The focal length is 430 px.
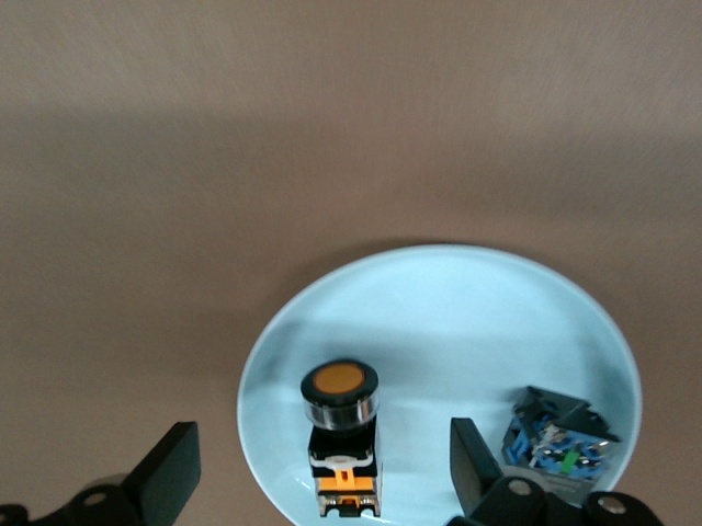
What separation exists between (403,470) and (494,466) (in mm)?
121

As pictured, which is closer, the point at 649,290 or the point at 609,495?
the point at 609,495

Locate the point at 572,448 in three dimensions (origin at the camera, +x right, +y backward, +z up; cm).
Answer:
(9.6, -18.5, -8.0)

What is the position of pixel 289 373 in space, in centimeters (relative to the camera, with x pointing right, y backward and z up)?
(-3.2, -20.6, -5.1)

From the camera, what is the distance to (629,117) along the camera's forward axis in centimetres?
16.4

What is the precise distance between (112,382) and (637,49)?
0.278 m

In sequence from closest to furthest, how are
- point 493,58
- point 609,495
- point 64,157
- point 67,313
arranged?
point 609,495
point 493,58
point 64,157
point 67,313

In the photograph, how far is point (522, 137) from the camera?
16.8 cm

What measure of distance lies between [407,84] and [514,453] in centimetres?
17.1

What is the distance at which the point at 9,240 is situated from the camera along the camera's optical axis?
0.644 ft

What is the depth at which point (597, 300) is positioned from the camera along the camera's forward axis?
190mm

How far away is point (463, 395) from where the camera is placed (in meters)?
0.207

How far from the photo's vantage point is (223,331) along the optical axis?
20.6 centimetres

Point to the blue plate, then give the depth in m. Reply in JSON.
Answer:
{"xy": [461, 318], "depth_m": 0.193}

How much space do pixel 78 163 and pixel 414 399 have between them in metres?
0.187

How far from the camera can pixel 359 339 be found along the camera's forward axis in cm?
20.0

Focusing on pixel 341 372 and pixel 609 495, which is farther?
pixel 341 372

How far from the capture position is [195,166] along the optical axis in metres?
0.180
